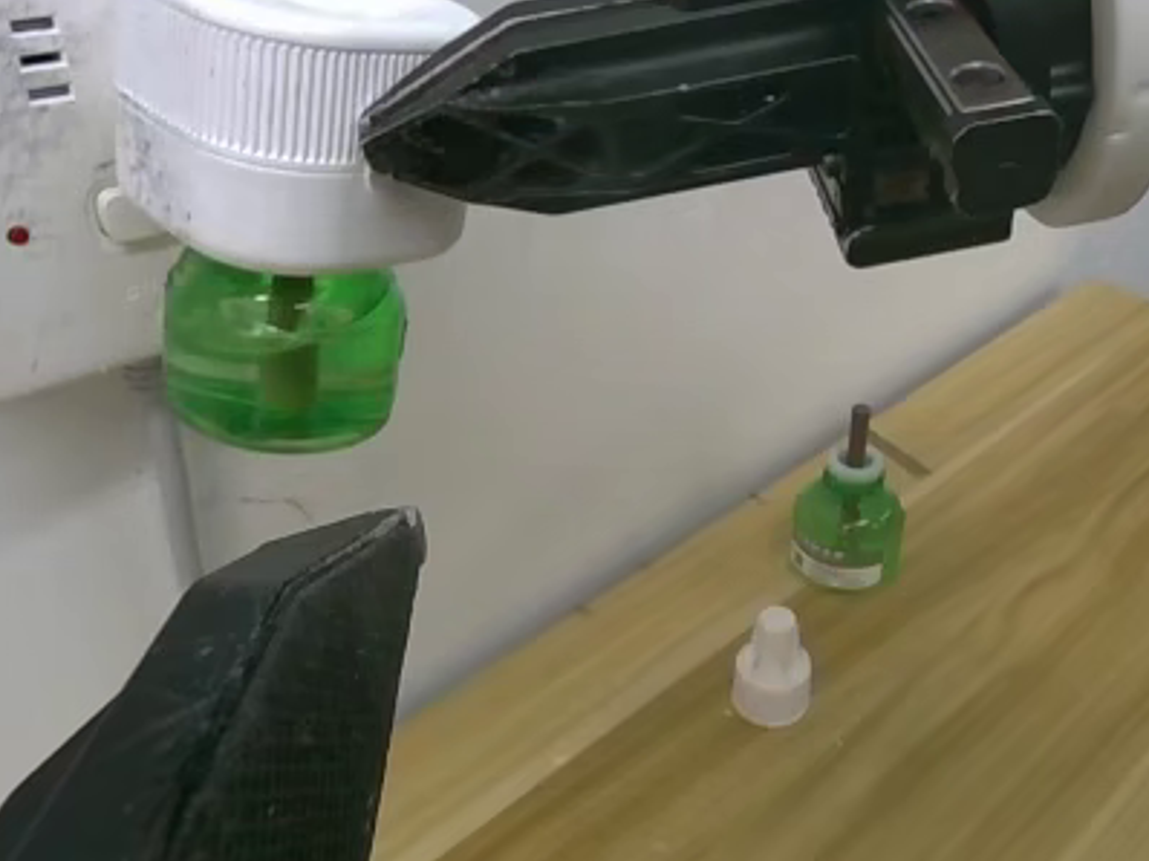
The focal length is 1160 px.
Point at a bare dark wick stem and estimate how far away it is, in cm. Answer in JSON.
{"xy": [858, 434], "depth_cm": 47.0}
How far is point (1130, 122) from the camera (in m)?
0.171
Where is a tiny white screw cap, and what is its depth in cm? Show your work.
Position in the image: (772, 668)
Opposite edges: (733, 664), (808, 670)
Span in the image = √((808 - 733)² + (670 - 664)²) = 75 px
True span ≈ 2.8 cm
Distance = focal length × true span / span in the image = 1160 × 2.8 / 75 = 43.3 cm
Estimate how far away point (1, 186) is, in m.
0.221
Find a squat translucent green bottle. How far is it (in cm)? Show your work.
Position in the image: (284, 339)
Opposite edges: (166, 346), (395, 370)
Span in the image = √((395 - 166)² + (370 - 346)²) = 230 px
True span ≈ 4.1 cm
Distance = focal length × true span / span in the image = 1160 × 4.1 / 230 = 20.7 cm
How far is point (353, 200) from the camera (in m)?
0.189
